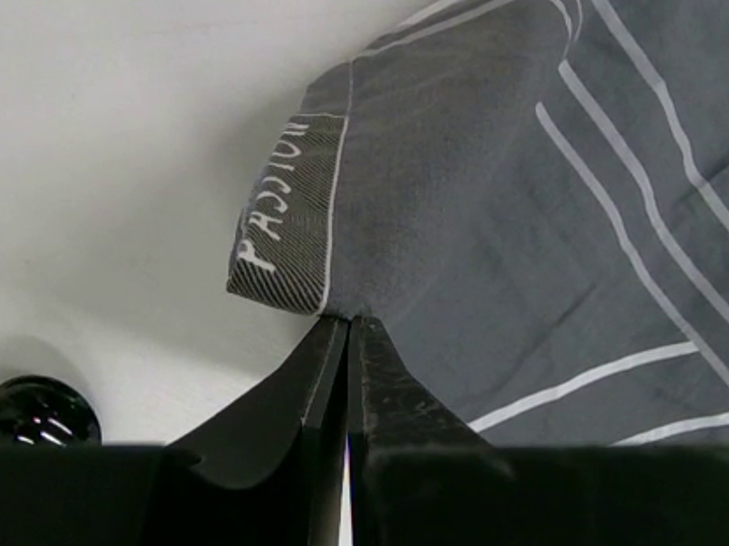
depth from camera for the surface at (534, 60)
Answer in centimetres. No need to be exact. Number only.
25
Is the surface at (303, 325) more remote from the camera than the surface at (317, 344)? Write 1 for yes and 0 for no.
1
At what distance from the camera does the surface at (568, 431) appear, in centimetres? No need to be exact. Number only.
35
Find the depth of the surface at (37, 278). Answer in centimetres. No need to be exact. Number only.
28
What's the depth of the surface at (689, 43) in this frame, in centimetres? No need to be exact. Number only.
32
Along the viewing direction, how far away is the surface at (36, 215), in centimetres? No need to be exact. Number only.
28
